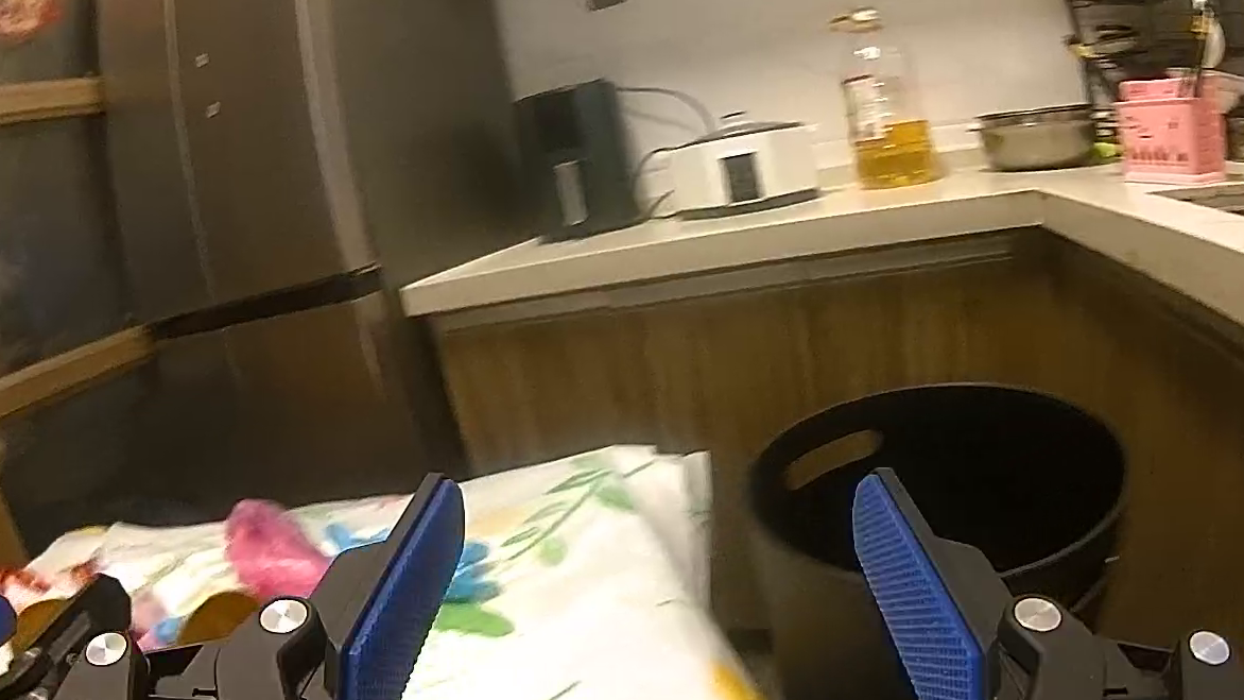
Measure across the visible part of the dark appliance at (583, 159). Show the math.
Physical size ≈ 21.2 cm
Opposite edges: (525, 172), (629, 149)
Size in the image = √((629 − 525)² + (172 − 149)²) = 107 px
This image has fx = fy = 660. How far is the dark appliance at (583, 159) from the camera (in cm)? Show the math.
Depth = focal length × physical size / size in the image = 660 × 21.2 / 107 = 130.8 cm
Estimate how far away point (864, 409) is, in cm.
44.4
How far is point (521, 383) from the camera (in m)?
1.045
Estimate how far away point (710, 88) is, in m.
1.375
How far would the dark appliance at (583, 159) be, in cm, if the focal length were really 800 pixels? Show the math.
Depth = focal length × physical size / size in the image = 800 × 21.2 / 107 = 158.5 cm
